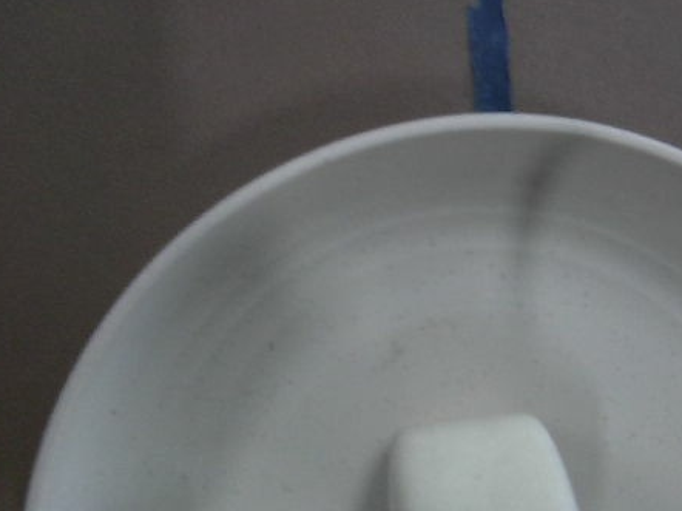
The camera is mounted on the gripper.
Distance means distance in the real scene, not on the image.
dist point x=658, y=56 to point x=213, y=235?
Approx. 11.6 cm
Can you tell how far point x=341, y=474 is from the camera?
Approx. 17.6 cm
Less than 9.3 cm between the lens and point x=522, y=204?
No
